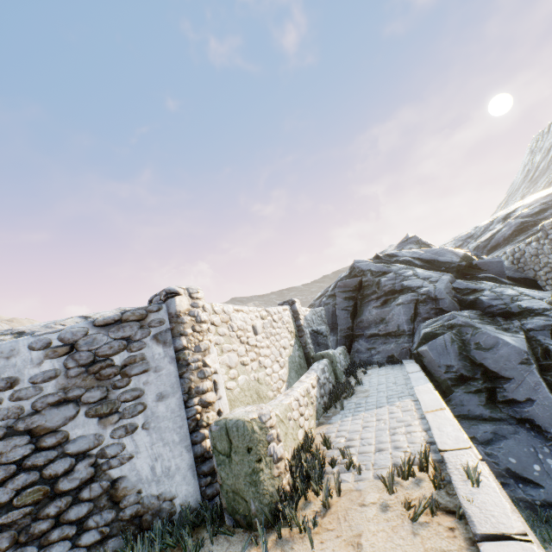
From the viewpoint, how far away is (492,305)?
898 cm

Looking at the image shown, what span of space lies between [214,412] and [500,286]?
10781mm

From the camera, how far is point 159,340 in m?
4.10

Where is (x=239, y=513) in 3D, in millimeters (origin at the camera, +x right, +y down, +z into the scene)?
(-437, 2833, 3291)

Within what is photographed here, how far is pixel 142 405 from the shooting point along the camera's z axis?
3832mm

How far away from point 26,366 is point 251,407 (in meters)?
3.05

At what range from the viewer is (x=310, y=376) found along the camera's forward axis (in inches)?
276

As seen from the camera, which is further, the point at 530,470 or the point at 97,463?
the point at 530,470

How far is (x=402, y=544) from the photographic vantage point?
243 cm

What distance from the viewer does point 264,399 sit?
5.95 metres

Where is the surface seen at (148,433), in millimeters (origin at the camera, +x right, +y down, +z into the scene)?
(-1733, 2144, 3760)

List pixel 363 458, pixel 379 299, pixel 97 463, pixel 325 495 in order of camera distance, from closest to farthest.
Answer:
pixel 325 495, pixel 97 463, pixel 363 458, pixel 379 299

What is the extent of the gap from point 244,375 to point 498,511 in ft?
13.4

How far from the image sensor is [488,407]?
7.45 m

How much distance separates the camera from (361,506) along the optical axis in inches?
120

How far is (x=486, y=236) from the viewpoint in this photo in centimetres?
1781

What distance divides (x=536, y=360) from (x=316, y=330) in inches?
264

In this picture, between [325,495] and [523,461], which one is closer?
[325,495]

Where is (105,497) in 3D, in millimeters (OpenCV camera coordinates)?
(-2149, 2791, 3482)

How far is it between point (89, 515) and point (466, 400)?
8670 mm

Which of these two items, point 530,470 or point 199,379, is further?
point 530,470

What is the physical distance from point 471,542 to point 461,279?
1072 cm

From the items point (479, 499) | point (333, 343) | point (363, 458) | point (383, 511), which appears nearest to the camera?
point (479, 499)
